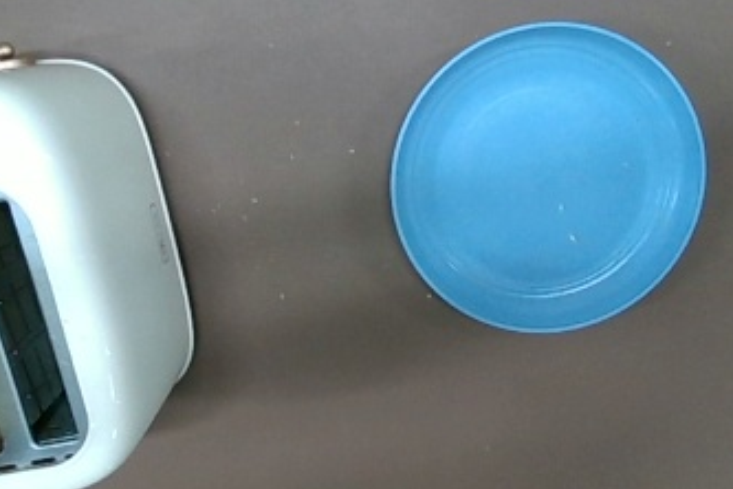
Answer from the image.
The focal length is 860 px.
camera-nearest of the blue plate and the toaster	The toaster.
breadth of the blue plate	19.7 centimetres.
